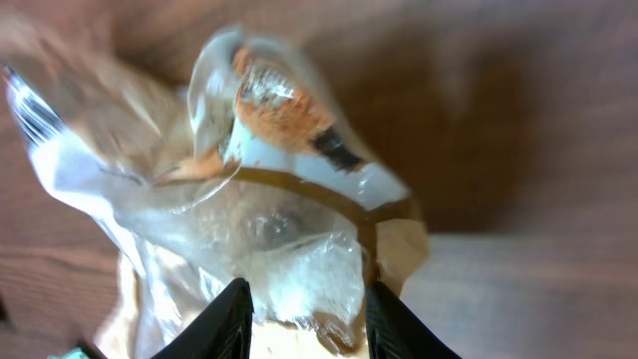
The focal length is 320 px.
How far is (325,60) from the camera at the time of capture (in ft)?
0.33

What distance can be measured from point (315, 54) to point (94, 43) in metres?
0.10

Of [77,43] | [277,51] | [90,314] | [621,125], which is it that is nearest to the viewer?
[621,125]

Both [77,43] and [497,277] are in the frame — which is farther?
[77,43]

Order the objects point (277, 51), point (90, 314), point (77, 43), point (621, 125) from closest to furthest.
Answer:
1. point (621, 125)
2. point (277, 51)
3. point (77, 43)
4. point (90, 314)

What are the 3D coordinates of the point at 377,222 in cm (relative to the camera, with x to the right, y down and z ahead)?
(2.0, 1.5, 10.7)

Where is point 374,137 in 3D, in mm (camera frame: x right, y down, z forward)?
(18, -13, 102)

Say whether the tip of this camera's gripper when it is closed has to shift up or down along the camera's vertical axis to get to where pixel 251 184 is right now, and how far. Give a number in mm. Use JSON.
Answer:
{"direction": "up", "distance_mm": 32}

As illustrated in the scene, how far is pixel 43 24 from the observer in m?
0.14

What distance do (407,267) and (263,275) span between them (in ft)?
0.17

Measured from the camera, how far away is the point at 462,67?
8.8 cm

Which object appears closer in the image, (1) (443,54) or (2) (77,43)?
(1) (443,54)

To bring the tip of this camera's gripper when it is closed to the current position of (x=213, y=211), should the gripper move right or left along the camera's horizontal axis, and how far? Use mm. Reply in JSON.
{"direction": "left", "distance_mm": 40}

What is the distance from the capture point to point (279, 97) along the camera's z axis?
0.336 feet

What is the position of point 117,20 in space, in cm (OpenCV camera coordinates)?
(-7.7, -6.1, 12.4)

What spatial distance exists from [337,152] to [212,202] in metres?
0.05

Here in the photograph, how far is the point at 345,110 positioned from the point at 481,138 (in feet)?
0.13

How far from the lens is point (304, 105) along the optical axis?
10.1 centimetres

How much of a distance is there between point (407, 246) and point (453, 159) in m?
0.03

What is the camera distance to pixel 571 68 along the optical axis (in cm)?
7.9

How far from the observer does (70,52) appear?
13.8 cm

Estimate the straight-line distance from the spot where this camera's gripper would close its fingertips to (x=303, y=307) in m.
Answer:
0.03

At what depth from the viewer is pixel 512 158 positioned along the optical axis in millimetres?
90

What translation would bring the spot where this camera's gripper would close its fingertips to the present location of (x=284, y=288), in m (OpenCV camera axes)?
(-0.012, 0.007, 0.026)

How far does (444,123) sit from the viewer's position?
0.09 m

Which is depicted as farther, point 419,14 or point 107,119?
point 107,119
